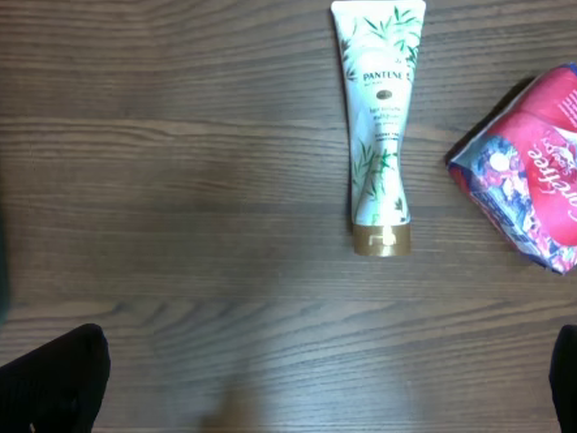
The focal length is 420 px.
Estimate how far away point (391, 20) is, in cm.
34.4
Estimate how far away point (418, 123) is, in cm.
38.0
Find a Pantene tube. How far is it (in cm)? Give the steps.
Pixel: (377, 24)
Edge pixels: (378, 0), (384, 254)
Apparent size = √((384 − 378)² + (254 − 0)²) = 254 px
Physical size ≈ 20.9 cm
Depth = focal length × physical size ÷ apparent size = 420 × 20.9 ÷ 254 = 34.6 cm
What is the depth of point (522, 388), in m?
0.415
